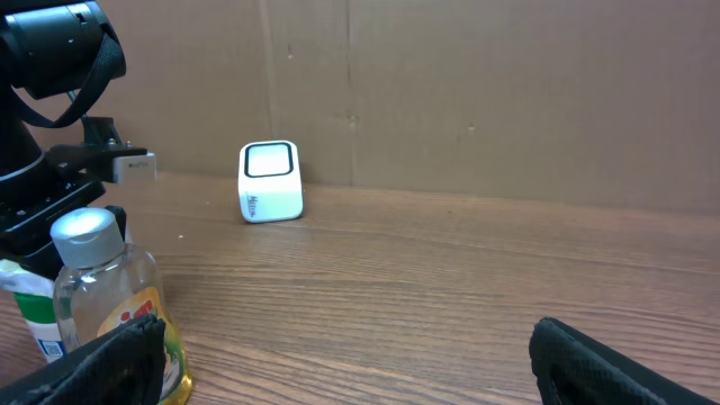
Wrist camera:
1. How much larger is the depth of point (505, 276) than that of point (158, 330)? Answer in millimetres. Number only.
321
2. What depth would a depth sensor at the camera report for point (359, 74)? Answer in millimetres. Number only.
576
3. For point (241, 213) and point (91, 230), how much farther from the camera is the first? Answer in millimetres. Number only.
364
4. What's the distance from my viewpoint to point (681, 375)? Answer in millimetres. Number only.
292
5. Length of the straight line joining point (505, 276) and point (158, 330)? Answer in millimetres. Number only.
393
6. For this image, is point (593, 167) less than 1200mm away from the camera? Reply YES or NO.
YES
